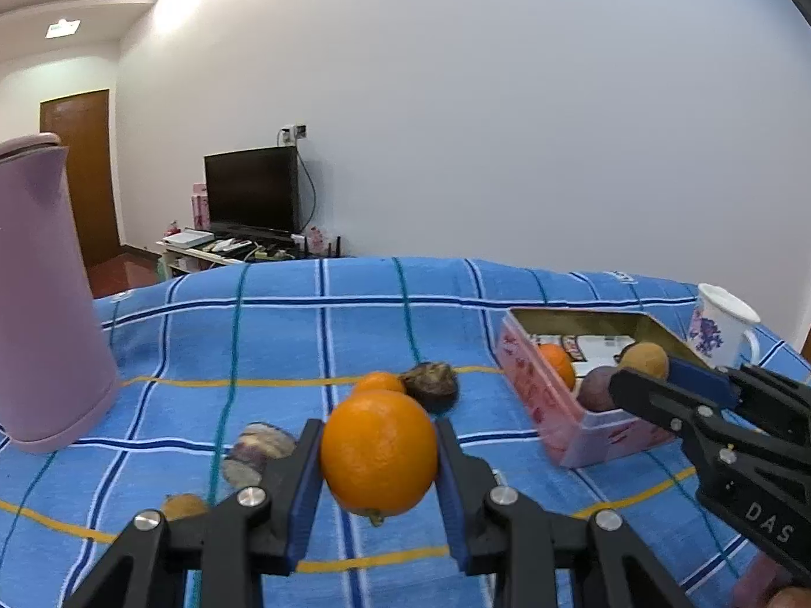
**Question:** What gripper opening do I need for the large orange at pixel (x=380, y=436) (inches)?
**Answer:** Somewhere near 1.4 in.

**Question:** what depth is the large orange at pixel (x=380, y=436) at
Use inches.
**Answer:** Its depth is about 3.7 in.

